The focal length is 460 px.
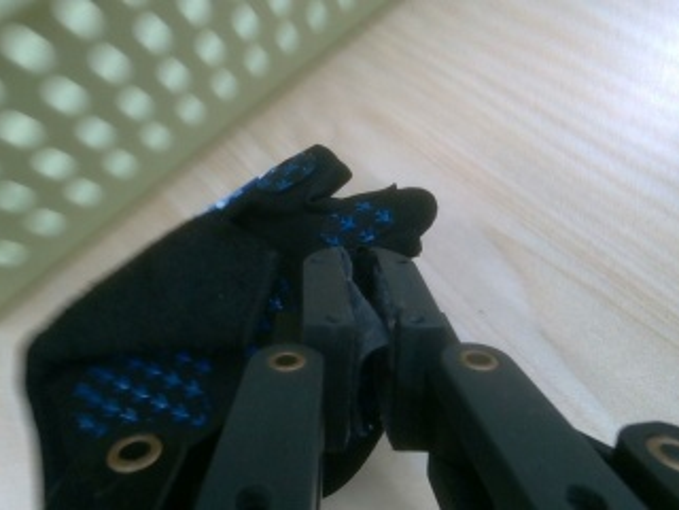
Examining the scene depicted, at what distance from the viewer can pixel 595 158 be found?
0.539ft

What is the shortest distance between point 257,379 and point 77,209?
116 millimetres

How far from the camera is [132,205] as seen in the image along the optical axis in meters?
0.166

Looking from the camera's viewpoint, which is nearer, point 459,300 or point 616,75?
point 459,300

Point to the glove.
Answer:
(181, 309)

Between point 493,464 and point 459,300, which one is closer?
point 493,464

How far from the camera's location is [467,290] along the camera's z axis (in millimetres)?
147

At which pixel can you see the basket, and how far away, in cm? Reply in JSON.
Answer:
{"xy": [22, 128], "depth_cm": 11.6}

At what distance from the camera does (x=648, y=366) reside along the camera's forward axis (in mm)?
134

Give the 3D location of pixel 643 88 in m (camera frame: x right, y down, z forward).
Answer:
(0.111, -0.061, 0.176)

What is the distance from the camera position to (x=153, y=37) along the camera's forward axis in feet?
0.425

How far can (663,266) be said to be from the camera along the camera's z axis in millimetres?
146

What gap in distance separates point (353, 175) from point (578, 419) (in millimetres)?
103

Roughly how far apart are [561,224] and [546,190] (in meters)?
0.013

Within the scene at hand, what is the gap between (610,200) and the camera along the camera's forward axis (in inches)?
6.17

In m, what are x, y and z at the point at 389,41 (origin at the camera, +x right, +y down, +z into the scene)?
(0.021, -0.090, 0.196)

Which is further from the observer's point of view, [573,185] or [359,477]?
[573,185]

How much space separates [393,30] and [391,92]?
35 mm

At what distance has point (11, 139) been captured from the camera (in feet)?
0.380
